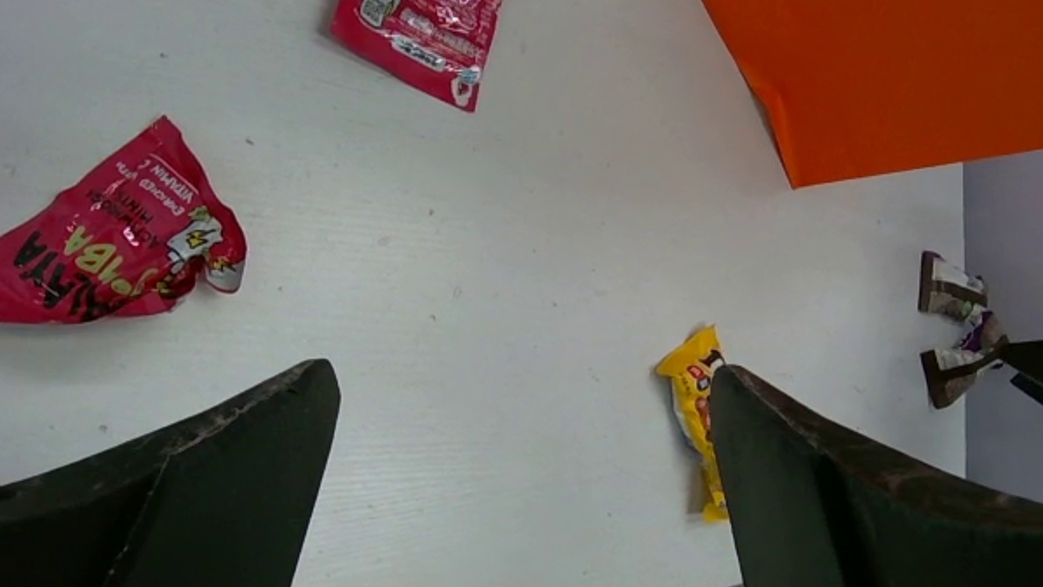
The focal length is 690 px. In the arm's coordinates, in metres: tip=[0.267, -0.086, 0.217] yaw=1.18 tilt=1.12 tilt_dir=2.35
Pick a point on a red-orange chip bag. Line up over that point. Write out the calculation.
Red-orange chip bag: at (126, 241)
Spot straight below the gripper: (256, 369)
Offset right in the picture ≈ -0.055 m
Offset up in the picture ≈ 0.051 m
Picture right, in the arm's axes = (cos(yaw), sin(yaw)) = (cos(1.18), sin(1.18)) = (0.381, 0.925)
Picture up, in the arm's axes = (-sin(yaw), cos(yaw)) = (-0.925, 0.381)
Move = offset right · picture right + offset up · picture up = -0.055 · (0.381, 0.925) + 0.051 · (-0.925, 0.381) = (-0.068, -0.031) m
Target = tip + move = (0.267, -0.086) + (-0.068, -0.031) = (0.199, -0.117) m
Length of the move = √((-0.068)² + (-0.031)²) = 0.075 m
Already lined up (within 0.02 m)? 0.075 ≥ 0.02, so no
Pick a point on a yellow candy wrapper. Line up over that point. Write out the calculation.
Yellow candy wrapper: at (690, 364)
Spot straight below the gripper: (256, 369)
Offset right in the picture ≈ 0.274 m
Offset up in the picture ≈ 0.002 m
Picture right, in the arm's axes = (cos(yaw), sin(yaw)) = (cos(1.18), sin(1.18)) = (0.381, 0.925)
Picture up, in the arm's axes = (-sin(yaw), cos(yaw)) = (-0.925, 0.381)
Move = offset right · picture right + offset up · picture up = 0.274 · (0.381, 0.925) + 0.002 · (-0.925, 0.381) = (0.103, 0.254) m
Target = tip + move = (0.267, -0.086) + (0.103, 0.254) = (0.370, 0.168) m
Length of the move = √(0.103² + 0.254²) = 0.274 m
Already lined up (within 0.02 m)? 0.274 ≥ 0.02, so no
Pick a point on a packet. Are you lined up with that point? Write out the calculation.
Packet: at (420, 2)
Spot straight below the gripper: (256, 369)
Offset right in the picture ≈ 0.066 m
Offset up in the picture ≈ 0.185 m
Picture right, in the arm's axes = (cos(yaw), sin(yaw)) = (cos(1.18), sin(1.18)) = (0.381, 0.925)
Picture up, in the arm's axes = (-sin(yaw), cos(yaw)) = (-0.925, 0.381)
Move = offset right · picture right + offset up · picture up = 0.066 · (0.381, 0.925) + 0.185 · (-0.925, 0.381) = (-0.146, 0.132) m
Target = tip + move = (0.267, -0.086) + (-0.146, 0.132) = (0.121, 0.046) m
Length of the move = √((-0.146)² + 0.132²) = 0.197 m
Lined up (within 0.02 m)? 0.197 ≥ 0.02, so no
